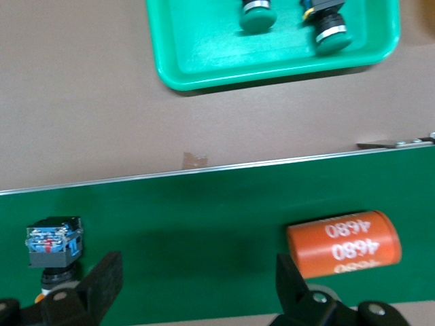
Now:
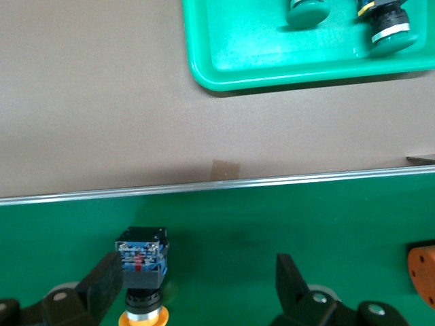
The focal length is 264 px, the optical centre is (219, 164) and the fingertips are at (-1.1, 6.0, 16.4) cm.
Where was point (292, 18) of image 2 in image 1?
[244, 24]
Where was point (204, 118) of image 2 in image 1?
[174, 115]
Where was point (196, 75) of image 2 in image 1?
[163, 78]
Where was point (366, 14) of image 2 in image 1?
[309, 18]
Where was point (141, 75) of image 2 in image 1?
[117, 79]
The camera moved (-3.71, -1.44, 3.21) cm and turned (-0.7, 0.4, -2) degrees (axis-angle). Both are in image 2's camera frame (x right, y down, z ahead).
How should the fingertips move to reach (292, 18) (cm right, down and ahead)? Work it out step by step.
Match in image 1: (244, 24)
Lens distortion: small
Corrected for the turn = (244, 24) rotated by (0.7, -0.4, 2) degrees = (247, 21)
Shift in x = 247 - 292 = -45 px
Pixels from centre = 247 - 219 = 28 px
Depth = (focal length · move right - pixels from centre · move ahead) / shift = (264 · (-3.71) - 28 · 3.21) / (-45) = (-979.44 - 89.88) / (-45) = -1069.32 / (-45) = 23.8 cm
Right of the camera ≈ 6.7 cm
Down from the camera ≈ -13.3 cm
Offset = (right, down, depth) - fingertips = (6.7, -13.3, 23.8) - (-1.1, 6.0, 16.4) = (7.8, -19.3, 7.4) cm
Is that point where the fingertips would close? no
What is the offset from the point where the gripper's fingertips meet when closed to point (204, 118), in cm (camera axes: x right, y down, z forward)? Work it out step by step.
Match in image 1: (174, 115)
Lens distortion: small
Corrected for the turn = (174, 115) rotated by (0.7, -0.4, 2) degrees = (174, 110)
Shift in x = 174 - 204 = -30 px
Pixels from centre = 174 - 219 = -45 px
Depth = (focal length · move right - pixels from centre · move ahead) / shift = (264 · (-3.71) - (-45) · 3.21) / (-30) = (-979.44 - (-144.45)) / (-30) = -834.99 / (-30) = 27.8 cm
Right of the camera = (x - centre x) · depth / focal length = (204 - 219) · 27.8 / 264 = -1.6 cm
Down from the camera = (y - centre y) · depth / focal length = (118 - 164) · 27.8 / 264 = -4.8 cm
Offset = (right, down, depth) - fingertips = (-1.6, -4.8, 27.8) - (-1.1, 6.0, 16.4) = (-0.5, -10.8, 11.4) cm
Is that point where the fingertips would close? no
